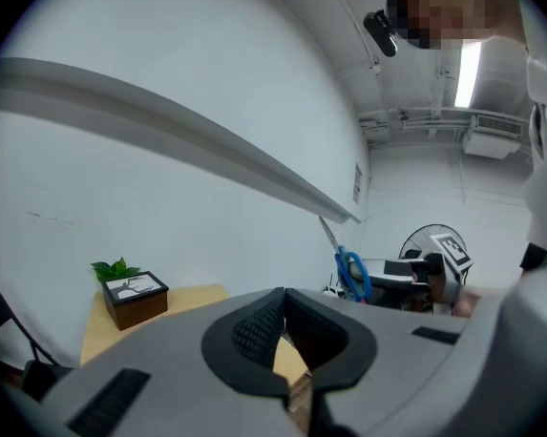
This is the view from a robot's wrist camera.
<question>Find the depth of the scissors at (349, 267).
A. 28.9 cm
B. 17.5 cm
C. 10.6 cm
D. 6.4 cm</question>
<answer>B. 17.5 cm</answer>
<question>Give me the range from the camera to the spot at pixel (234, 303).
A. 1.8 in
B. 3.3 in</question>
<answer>B. 3.3 in</answer>
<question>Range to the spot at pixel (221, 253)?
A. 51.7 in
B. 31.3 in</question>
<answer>B. 31.3 in</answer>
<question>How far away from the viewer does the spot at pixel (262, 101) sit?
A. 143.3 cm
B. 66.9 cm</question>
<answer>B. 66.9 cm</answer>
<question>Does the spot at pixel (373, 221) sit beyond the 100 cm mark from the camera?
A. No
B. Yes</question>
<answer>B. Yes</answer>
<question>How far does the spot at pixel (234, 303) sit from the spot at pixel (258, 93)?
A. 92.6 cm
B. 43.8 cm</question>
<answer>A. 92.6 cm</answer>
